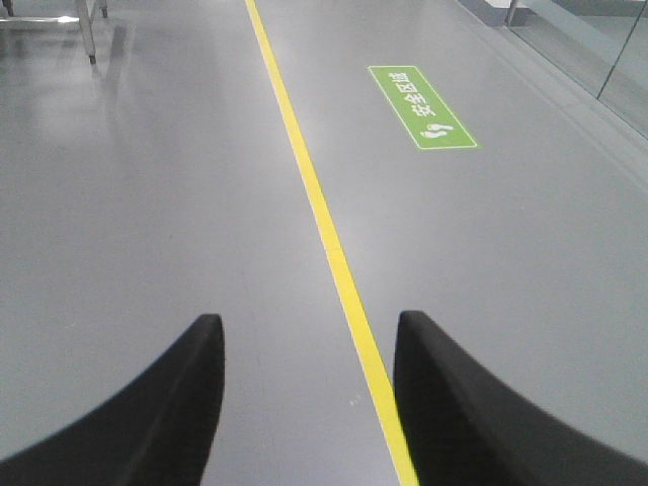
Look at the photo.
How far apart are pixel column 399, row 47 and pixel column 310, row 51 in real space, point to point? -> 53 centimetres
Give me the range from the camera to pixel column 310, row 51. -> 267 centimetres
Does the camera see pixel column 419, row 53 at a greater distance than pixel column 274, row 151? -> yep
In this picture, how far from the camera is pixel column 591, row 387? -> 127 centimetres
